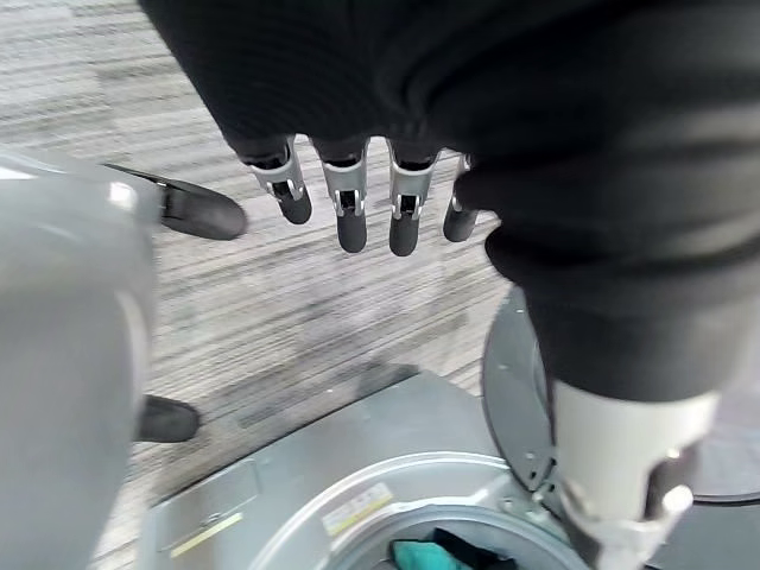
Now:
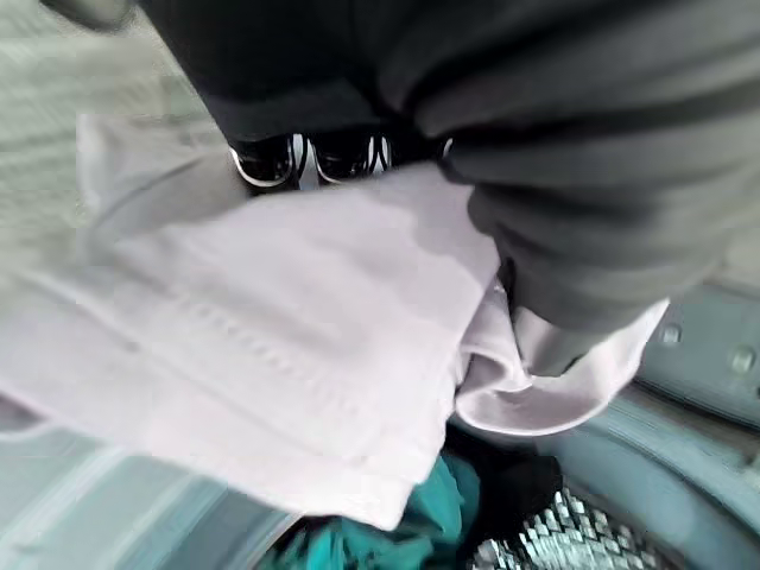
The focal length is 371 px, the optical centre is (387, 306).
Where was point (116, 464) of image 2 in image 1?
[276, 552]
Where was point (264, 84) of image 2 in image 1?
on the gripper
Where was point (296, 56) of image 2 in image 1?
on the gripper
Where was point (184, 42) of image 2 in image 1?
on the gripper
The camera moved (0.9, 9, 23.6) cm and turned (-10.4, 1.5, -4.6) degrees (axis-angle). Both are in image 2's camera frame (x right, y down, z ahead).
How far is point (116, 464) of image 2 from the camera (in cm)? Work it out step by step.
Same point in image 1: (276, 552)
Lens distortion: small
With the camera's turn undone = (276, 552) rotated by (10.4, -1.5, 4.6) degrees = (261, 457)
Disparity in x = 261 - 116 = 145 px
Pixels from centre = 261 - 387 = -126 px
Depth = (focal length * move right - pixels from centre * move ahead) / disparity = (371 * 0.9 - (-126) * 23.6) / 145 = (333.9 - (-2973.6)) / 145 = 3307.5 / 145 = 22.8 cm
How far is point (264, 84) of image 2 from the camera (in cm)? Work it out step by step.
Same point in image 1: it moves with the camera, so can't triangulate
Estimated depth ~ 6.8 cm
